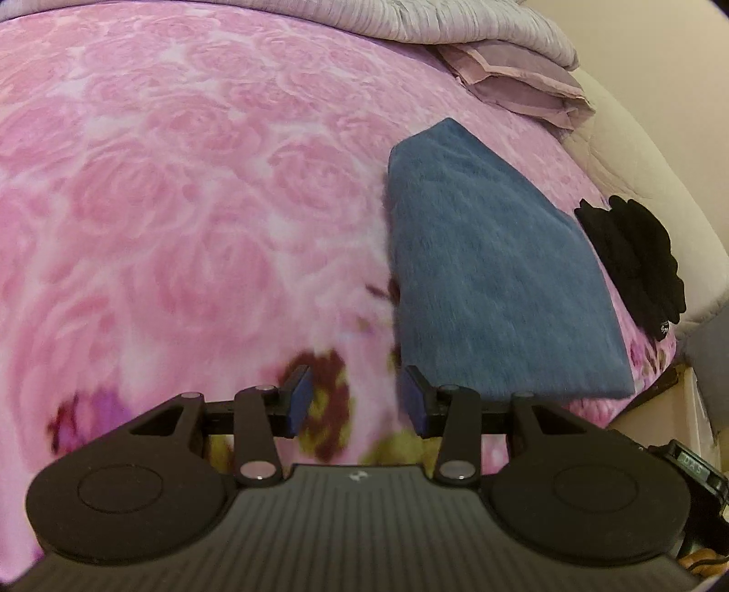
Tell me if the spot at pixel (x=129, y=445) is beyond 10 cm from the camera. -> No
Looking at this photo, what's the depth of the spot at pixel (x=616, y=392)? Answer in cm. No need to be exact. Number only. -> 22
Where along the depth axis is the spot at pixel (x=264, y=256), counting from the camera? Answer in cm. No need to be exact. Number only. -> 21
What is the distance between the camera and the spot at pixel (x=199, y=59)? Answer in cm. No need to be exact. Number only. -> 32
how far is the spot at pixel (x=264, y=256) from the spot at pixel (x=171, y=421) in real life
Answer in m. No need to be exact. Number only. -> 0.14
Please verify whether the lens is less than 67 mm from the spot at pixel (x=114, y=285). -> No
